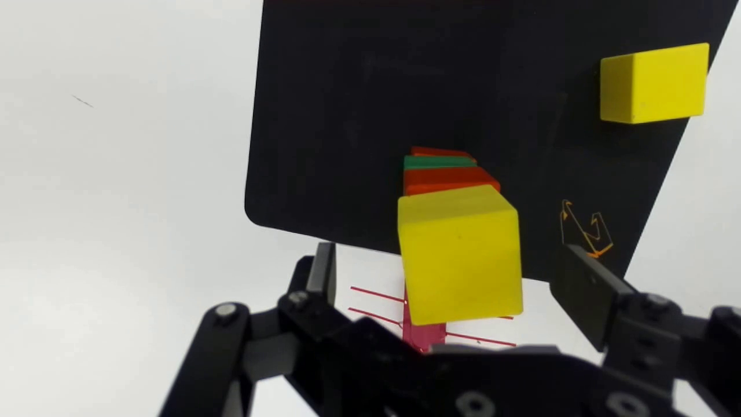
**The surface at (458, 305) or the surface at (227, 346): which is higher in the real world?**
the surface at (227, 346)

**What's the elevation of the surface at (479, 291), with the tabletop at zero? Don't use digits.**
eight inches

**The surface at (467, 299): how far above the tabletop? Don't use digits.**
eight inches

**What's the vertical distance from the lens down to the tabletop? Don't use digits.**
fourteen inches

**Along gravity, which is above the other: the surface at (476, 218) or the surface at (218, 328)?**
the surface at (218, 328)

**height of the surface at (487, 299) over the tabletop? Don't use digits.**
eight inches

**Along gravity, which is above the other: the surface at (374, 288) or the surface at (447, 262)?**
the surface at (447, 262)

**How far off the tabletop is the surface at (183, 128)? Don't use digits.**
zero inches

